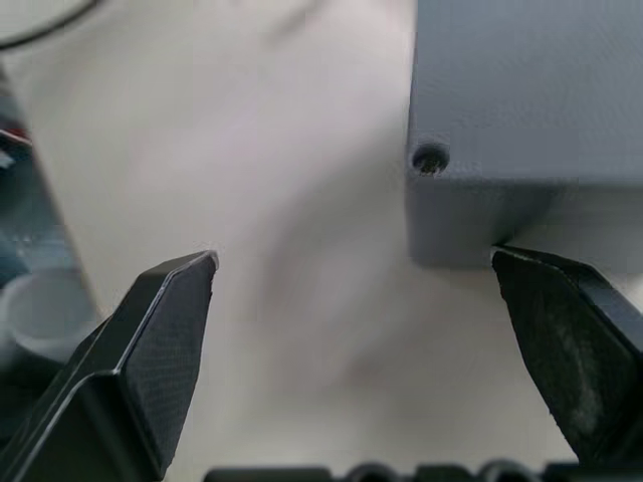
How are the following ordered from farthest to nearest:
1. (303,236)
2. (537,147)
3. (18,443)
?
(303,236), (537,147), (18,443)

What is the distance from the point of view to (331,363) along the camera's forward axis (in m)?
0.110

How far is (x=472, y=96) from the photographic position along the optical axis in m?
0.078

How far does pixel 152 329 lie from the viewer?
6.6cm

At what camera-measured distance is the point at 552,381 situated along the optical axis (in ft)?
0.251

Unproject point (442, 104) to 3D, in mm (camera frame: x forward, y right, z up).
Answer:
(78, 24, 27)

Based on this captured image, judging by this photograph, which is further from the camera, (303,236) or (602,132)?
(303,236)

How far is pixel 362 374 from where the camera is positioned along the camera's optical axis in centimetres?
10.6

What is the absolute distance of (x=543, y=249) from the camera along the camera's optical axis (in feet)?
0.321

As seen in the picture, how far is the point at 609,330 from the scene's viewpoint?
0.062 metres

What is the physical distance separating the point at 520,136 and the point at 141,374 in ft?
0.257

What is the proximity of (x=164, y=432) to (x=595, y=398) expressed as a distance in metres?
0.074

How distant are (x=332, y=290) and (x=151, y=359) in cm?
6.4

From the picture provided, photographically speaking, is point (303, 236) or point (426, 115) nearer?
point (426, 115)

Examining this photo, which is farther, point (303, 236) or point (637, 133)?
point (303, 236)

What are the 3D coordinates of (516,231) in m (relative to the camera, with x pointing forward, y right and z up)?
(0.091, 0.046, 0.002)

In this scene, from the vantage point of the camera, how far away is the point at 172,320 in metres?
0.074

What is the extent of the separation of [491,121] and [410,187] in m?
0.020

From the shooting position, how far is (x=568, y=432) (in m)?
0.071

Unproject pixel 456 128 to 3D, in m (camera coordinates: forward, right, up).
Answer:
(0.076, 0.026, 0.022)

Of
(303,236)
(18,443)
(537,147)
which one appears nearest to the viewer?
(18,443)

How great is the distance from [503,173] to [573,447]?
0.167ft

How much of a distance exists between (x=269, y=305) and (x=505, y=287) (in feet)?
0.221
